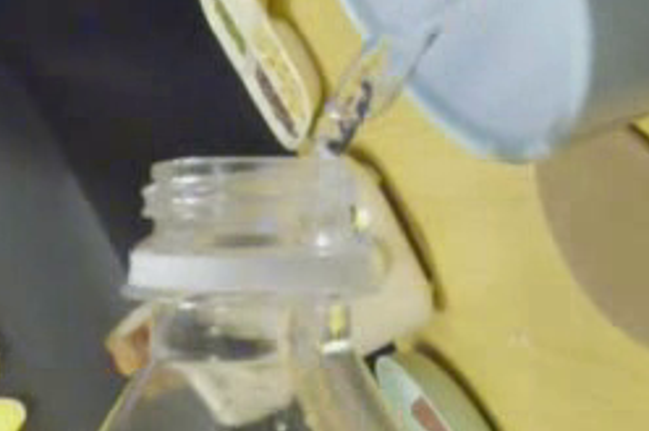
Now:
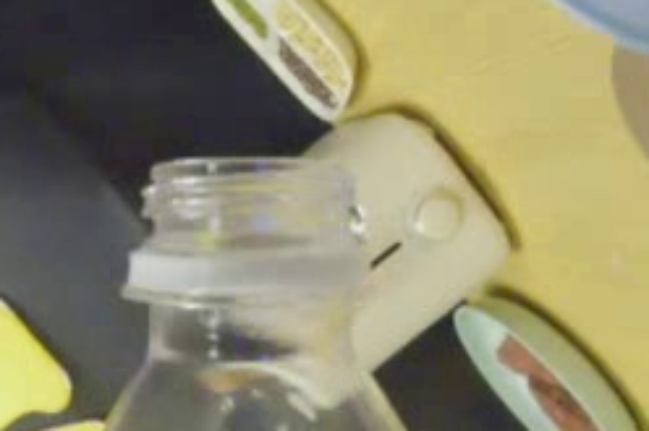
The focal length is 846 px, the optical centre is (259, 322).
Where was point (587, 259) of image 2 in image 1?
[497, 333]
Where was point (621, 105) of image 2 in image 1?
[539, 186]
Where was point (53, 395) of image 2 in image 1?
out of view
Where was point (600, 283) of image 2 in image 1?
[503, 355]
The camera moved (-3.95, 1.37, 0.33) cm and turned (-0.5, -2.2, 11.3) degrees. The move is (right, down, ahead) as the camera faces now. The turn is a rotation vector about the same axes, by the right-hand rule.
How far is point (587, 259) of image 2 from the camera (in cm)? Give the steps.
Match in image 1: (497, 333)
Lens distortion: too large to triangulate
Estimated depth ≈ 46.0 cm
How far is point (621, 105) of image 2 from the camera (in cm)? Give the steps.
Match in image 1: (539, 186)
Lens distortion: too large to triangulate
Estimated depth ≈ 32.3 cm
